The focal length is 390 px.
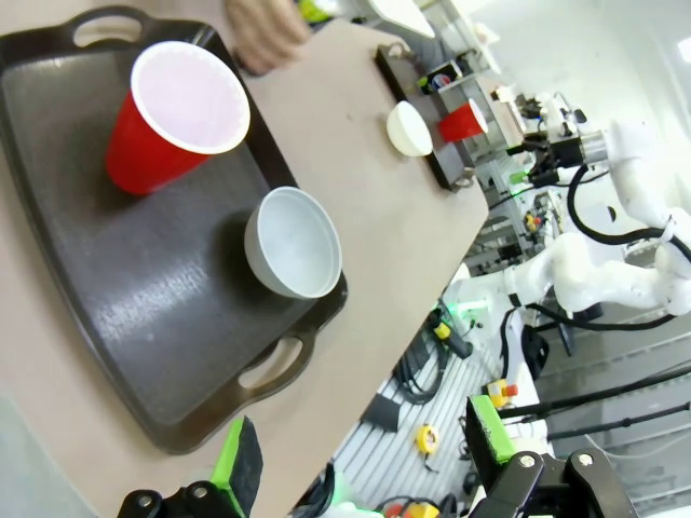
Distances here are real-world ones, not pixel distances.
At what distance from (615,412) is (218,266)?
9.230 feet

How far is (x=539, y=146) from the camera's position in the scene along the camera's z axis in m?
0.719

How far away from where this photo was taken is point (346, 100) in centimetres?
62.8

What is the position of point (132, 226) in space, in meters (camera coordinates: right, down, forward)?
(-0.175, -0.032, 0.288)

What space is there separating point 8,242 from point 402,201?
593mm

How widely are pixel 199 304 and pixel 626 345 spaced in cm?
332.2

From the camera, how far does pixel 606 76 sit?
9.604ft

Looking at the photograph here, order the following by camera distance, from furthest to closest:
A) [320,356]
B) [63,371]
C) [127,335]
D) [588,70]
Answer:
[588,70] > [320,356] > [127,335] > [63,371]

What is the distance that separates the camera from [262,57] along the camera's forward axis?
39.5 centimetres

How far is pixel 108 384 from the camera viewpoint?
240 millimetres

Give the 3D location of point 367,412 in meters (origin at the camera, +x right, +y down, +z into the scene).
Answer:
(0.039, 0.261, 0.657)

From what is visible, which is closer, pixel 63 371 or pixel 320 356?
pixel 63 371

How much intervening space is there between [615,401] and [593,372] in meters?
0.523

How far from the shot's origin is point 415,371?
81.5cm

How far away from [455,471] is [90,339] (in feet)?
2.935

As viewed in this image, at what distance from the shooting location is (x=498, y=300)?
1031 millimetres

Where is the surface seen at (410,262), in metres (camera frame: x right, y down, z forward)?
(0.108, -0.004, 0.640)

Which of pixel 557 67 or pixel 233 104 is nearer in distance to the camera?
pixel 233 104

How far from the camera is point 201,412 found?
0.289 meters

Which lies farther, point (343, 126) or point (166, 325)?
point (343, 126)

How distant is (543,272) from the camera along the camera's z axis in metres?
0.939

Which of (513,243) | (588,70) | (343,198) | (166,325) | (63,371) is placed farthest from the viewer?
(588,70)

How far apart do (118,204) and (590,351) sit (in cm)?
344.0
